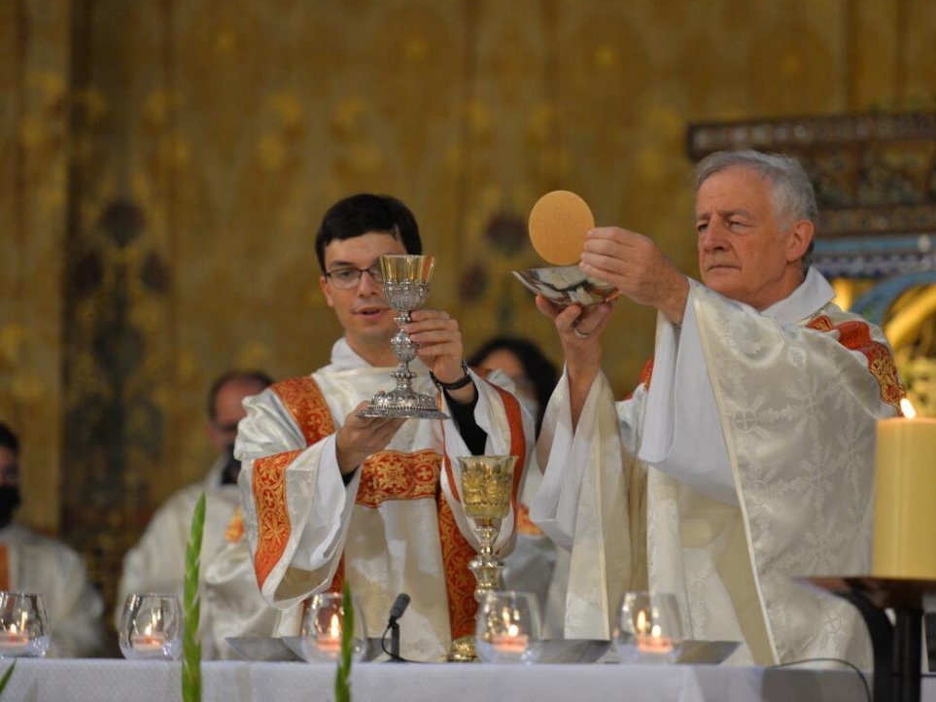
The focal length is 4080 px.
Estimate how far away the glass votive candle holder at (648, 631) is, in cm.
588.3
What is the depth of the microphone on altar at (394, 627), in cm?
664.8
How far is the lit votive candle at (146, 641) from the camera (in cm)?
630.9
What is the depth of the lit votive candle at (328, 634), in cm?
606.6
